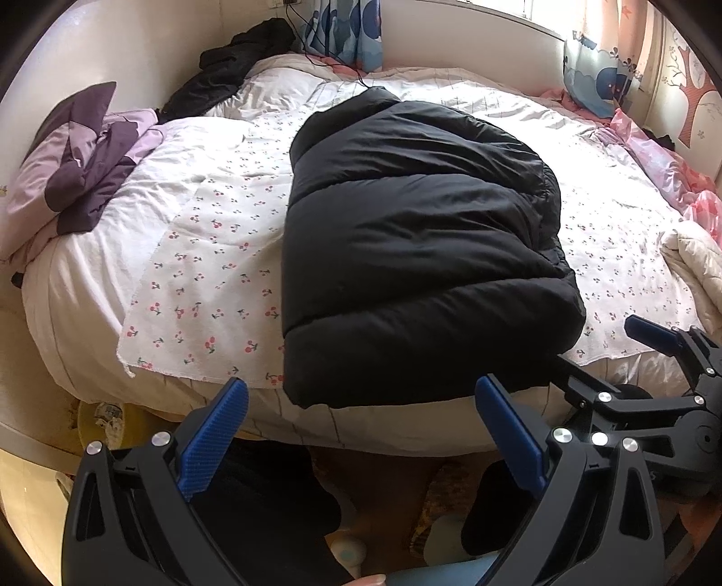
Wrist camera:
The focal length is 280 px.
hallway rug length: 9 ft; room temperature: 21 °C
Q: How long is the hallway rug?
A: 9 ft
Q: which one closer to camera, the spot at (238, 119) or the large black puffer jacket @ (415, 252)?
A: the large black puffer jacket @ (415, 252)
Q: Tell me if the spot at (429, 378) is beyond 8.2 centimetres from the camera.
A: yes
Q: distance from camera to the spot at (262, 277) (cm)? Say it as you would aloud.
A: thirty centimetres
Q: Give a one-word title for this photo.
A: Bedroom
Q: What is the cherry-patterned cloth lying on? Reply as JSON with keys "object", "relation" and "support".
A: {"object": "cherry-patterned cloth", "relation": "on", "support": "bed"}
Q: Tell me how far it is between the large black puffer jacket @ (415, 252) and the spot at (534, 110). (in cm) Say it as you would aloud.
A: ninety-seven centimetres
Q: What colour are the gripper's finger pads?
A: Dark blue
